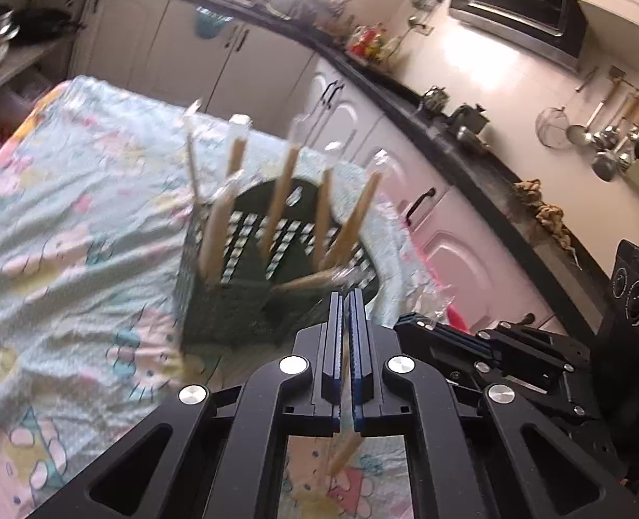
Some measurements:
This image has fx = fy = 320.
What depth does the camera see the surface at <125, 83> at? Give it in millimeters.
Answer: Approx. 1241 millimeters
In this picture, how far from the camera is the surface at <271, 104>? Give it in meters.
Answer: Approx. 1.602 meters
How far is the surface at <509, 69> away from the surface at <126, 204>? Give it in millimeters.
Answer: Approx. 1500 millimeters
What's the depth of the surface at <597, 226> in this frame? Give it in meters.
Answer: Approx. 0.769 meters
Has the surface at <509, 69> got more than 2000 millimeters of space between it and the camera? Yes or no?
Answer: No
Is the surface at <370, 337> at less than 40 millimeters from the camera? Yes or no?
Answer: No
